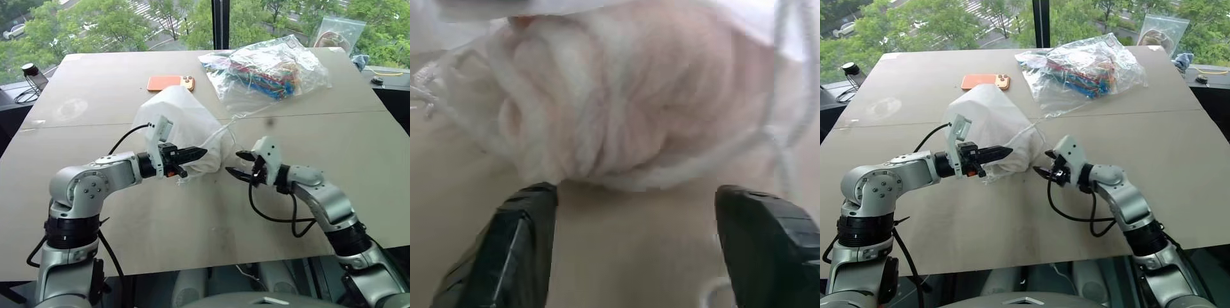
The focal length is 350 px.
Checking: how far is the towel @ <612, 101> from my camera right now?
4.7 inches
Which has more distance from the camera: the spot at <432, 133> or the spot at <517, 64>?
the spot at <432, 133>
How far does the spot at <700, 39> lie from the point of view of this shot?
4.7 inches
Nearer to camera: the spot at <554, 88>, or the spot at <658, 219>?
the spot at <554, 88>
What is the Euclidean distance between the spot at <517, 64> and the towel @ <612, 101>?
1.4 inches
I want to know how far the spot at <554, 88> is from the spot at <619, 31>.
1.1 inches
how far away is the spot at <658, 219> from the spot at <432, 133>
5.2 inches
